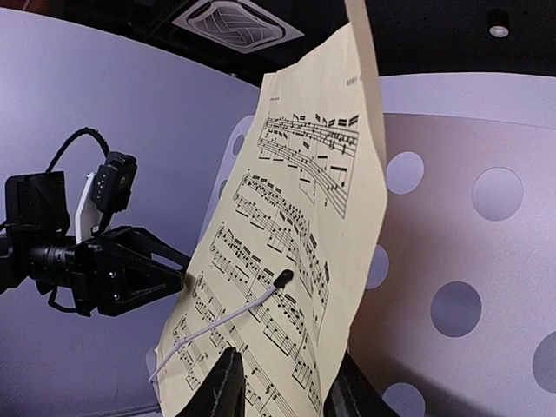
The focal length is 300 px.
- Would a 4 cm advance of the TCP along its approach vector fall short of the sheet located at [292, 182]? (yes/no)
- yes
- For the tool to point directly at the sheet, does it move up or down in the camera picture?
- up
